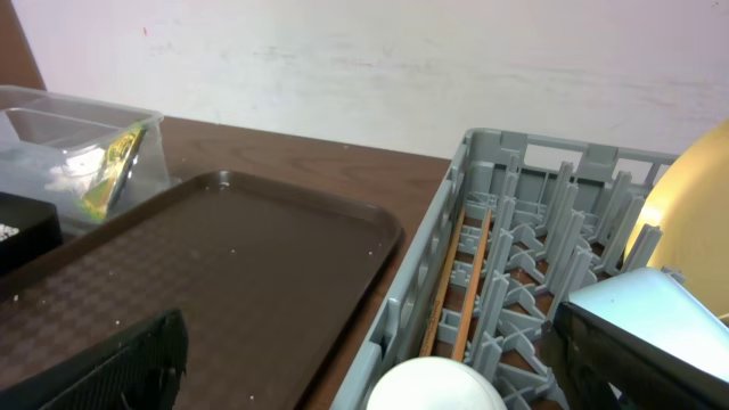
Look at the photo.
### Is the cup located at [439, 386] further left than the gripper is?
No

### Which way is the chopsticks located at [473, 285], left or right of the gripper jaws? Use a full sentence.
The side of the gripper that the chopsticks located at [473, 285] is on is the right.

### Robot self-check: advance 0.05 meters in gripper direction; still short of the cup located at [439, 386]?
No

### What's the along-axis gap between the gripper tips and the chopsticks located at [473, 285]? Give it in metres. Use a full sentence.
Moving straight along its axis, the tool tip reaches the level of the chopsticks located at [473, 285] after 0.194 meters.

